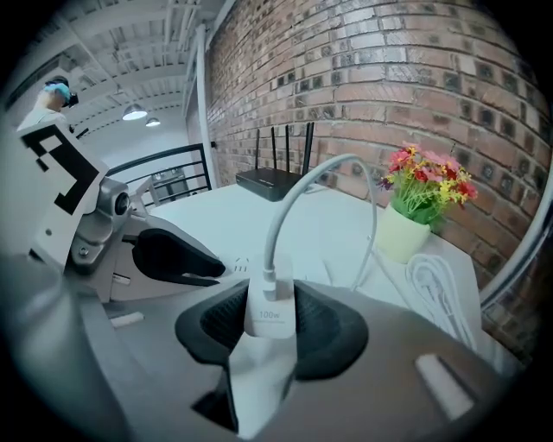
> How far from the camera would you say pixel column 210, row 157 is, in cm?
about 133.5 centimetres
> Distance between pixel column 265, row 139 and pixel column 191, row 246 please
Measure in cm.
about 71.6 centimetres
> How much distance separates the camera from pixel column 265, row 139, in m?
about 0.666 metres
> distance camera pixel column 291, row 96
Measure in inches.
about 16.9 inches
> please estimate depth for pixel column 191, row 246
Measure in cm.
about 12.0 centimetres
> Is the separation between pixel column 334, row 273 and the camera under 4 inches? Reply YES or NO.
NO
